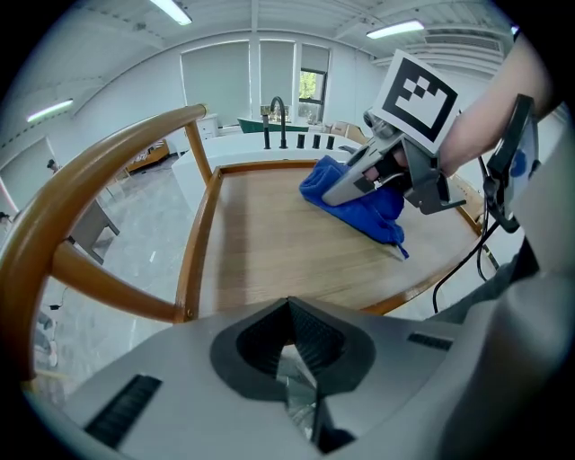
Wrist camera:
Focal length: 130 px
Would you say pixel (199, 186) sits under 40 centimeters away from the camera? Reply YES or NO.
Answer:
NO.
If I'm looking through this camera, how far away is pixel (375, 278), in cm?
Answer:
13.4
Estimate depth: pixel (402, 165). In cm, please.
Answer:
10.4
